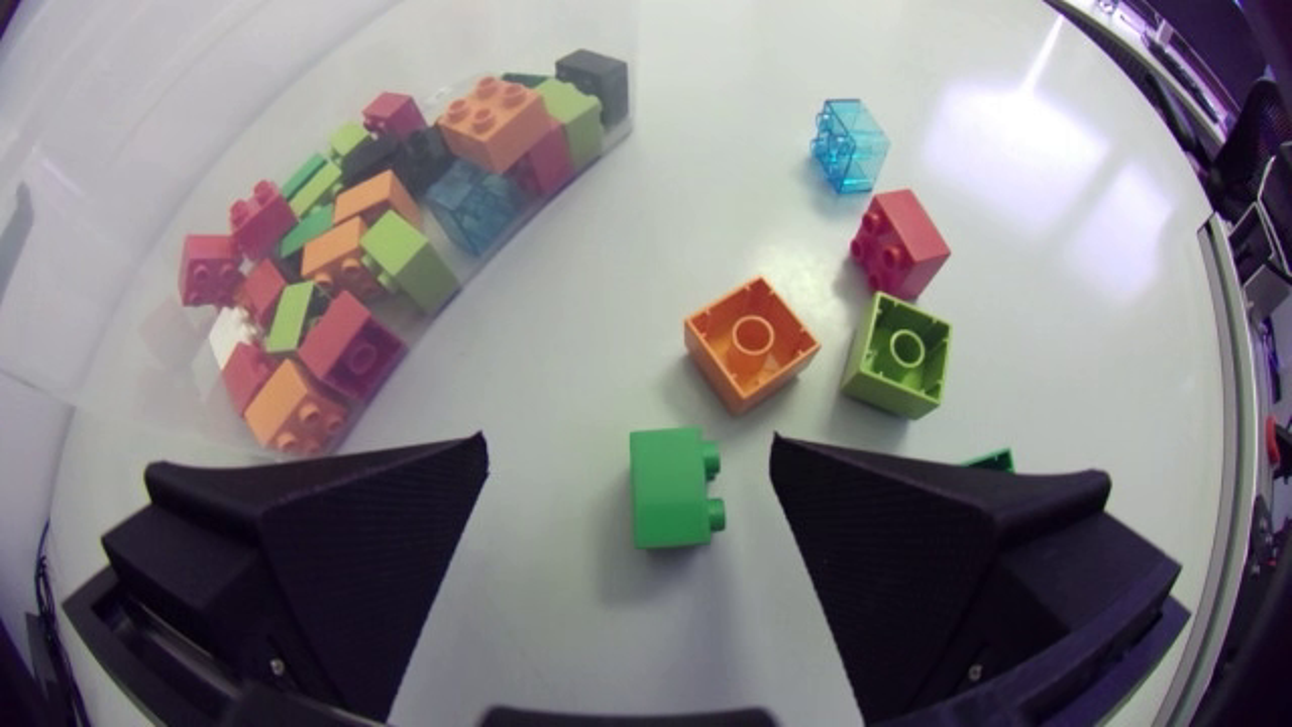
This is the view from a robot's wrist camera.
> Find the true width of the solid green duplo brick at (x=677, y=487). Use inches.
0.8 in
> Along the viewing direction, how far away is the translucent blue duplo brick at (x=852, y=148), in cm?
16.3 cm
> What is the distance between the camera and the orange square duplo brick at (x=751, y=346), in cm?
14.7 cm
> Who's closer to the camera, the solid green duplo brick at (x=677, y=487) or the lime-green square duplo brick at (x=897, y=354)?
The solid green duplo brick
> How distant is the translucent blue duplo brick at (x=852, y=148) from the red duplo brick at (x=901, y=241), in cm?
5.1 cm
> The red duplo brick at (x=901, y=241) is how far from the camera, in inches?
5.4 in
